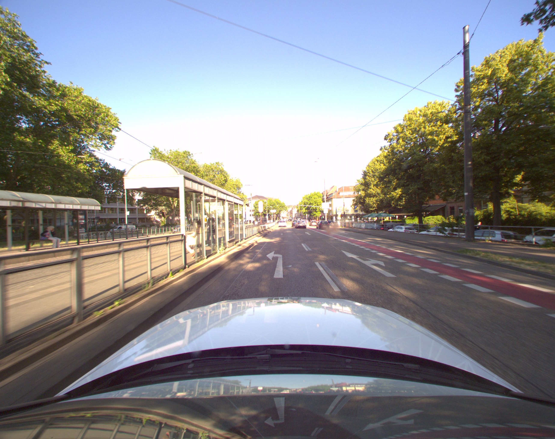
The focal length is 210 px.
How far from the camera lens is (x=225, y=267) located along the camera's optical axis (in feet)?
22.3

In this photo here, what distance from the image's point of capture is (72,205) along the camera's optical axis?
12.5m

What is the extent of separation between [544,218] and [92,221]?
5519 cm

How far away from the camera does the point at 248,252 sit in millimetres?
10156

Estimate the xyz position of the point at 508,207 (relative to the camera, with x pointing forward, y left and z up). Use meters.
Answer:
(24.20, -26.45, 1.23)

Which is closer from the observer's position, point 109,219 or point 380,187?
point 380,187

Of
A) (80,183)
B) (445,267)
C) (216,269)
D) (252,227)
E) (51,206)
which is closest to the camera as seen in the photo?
(216,269)

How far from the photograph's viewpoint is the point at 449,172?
2069cm

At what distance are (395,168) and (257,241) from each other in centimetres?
2550

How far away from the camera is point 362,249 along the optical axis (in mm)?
10437

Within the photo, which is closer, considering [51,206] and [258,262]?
[258,262]

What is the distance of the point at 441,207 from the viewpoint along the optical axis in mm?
42947

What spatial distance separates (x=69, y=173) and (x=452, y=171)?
37.6 metres

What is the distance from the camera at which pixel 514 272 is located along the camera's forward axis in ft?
18.8

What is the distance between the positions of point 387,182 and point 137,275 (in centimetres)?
3301

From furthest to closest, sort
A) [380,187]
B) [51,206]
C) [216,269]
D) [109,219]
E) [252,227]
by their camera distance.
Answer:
[109,219], [380,187], [252,227], [51,206], [216,269]

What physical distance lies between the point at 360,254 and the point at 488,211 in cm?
2941

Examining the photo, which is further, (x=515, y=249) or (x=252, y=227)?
(x=252, y=227)

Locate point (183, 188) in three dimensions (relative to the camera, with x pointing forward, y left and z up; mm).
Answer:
(5671, 2682, 790)

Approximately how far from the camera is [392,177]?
1101 inches

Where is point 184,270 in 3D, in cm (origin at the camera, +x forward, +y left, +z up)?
(552, 258, -138)

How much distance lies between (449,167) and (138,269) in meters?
26.0

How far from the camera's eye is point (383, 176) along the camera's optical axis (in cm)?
3188
